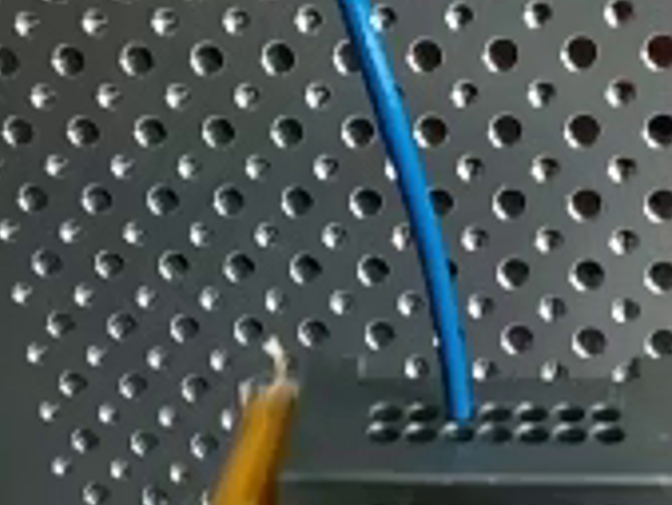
Compute the depth of the point at (332, 220) in camera coordinates. [millimetres] Reply in plain English.
Answer: That's 334 millimetres.
Could you tell me how far apart the point at (165, 45) and the point at (69, 21) really are, in millimetres? Reply in plain English.
Answer: roughly 27 millimetres
How far is the point at (184, 176) from me, looking through this camera, in millimetres? Reply in plain English.
Answer: Its depth is about 343 millimetres.
Any idea how far the point at (105, 121) is from the point at (332, 220), in millimetres? Reply in plain English.
Answer: Looks like 69 millimetres.
